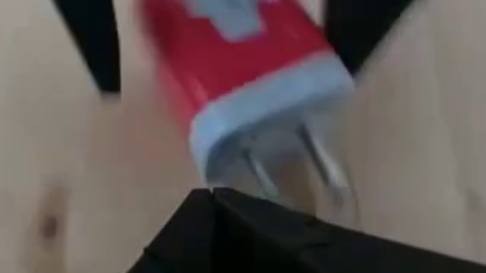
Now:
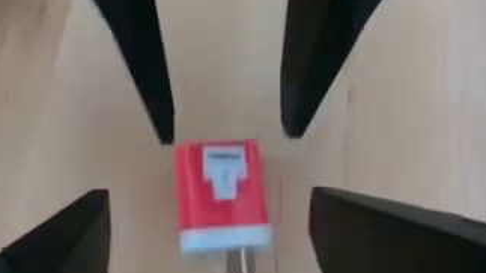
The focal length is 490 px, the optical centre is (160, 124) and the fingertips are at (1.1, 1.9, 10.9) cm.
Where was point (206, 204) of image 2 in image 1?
[215, 53]
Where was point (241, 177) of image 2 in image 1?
out of view
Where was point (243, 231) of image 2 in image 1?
[300, 71]
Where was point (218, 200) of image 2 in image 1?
[234, 39]
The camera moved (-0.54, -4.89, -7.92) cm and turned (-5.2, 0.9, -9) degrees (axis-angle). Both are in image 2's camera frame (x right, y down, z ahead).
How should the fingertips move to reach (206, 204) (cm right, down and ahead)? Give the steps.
Same point in image 1: (215, 53)
Lens distortion: small
With the camera's turn undone = (215, 53) rotated by (5.2, -0.9, 9) degrees = (222, 16)
Parallax in y = 16 - 204 = -188 px
Pixels from centre = 16 - 124 = -108 px
Depth = (focal length * move down - pixels from centre * move ahead) / parallax = (490 * (-4.89) - (-108) * (-7.92)) / (-188) = (-2396.1 - 855.36) / (-188) = -3251.46 / (-188) = 17.3 cm
Right of the camera = (x - centre x) * depth / focal length = (206 - 160) * 17.3 / 490 = 1.6 cm
Down from the camera = (y - centre y) * depth / focal length = (204 - 124) * 17.3 / 490 = 2.8 cm
From the fingertips = (right, down, depth) - fingertips = (1.6, 2.8, 17.3) - (1.1, 1.9, 10.9) = (0.5, 0.9, 6.4) cm
Between the fingers? no
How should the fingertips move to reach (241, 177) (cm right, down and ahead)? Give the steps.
Same point in image 1: out of view, so can't triangulate
Depth by eye: about 17.3 cm
Right of the camera = (x - centre x) * depth / focal length = (241 - 160) * 17.3 / 490 = 2.9 cm
Down from the camera = (y - centre y) * depth / focal length = (177 - 124) * 17.3 / 490 = 1.9 cm
From the fingertips = (right, down, depth) - fingertips = (2.9, 1.9, 17.3) - (1.1, 1.9, 10.9) = (1.8, 0.0, 6.4) cm
Between the fingers? no
